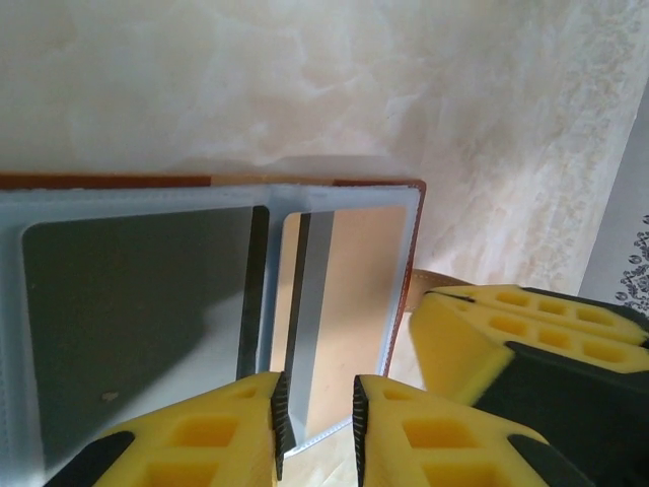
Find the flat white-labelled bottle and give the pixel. There isn't a flat white-labelled bottle in this view.
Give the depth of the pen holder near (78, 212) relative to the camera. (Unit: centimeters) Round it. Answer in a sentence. I'd need a view that shows the pen holder, and this one doesn't.
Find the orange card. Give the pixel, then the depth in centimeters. (354, 274), 14cm
